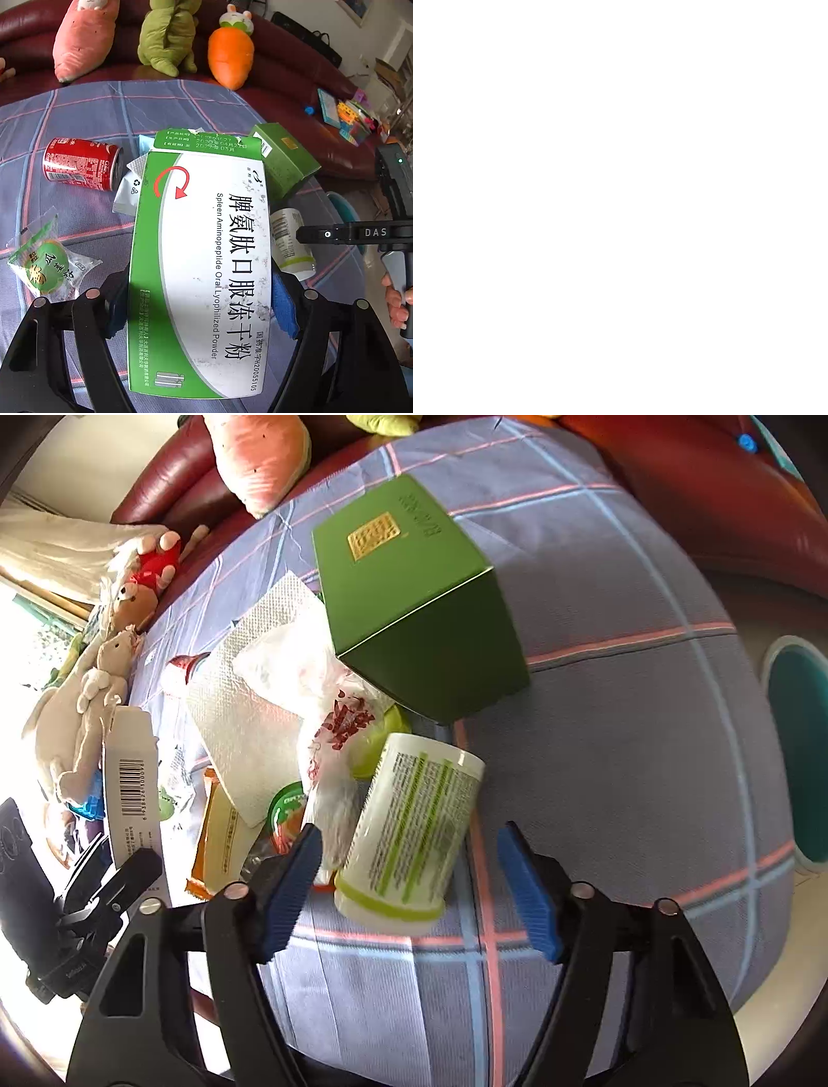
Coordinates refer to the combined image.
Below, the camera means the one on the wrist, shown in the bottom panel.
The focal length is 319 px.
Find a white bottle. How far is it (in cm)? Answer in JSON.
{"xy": [414, 834], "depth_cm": 12.8}
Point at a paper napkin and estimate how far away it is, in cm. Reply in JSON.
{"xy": [249, 705], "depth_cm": 20.1}
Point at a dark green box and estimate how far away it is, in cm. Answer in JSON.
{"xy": [419, 601], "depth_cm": 9.2}
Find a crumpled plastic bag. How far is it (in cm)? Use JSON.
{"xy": [336, 725], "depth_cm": 16.0}
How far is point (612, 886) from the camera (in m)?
0.127
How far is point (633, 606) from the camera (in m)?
0.149
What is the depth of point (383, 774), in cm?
14.0
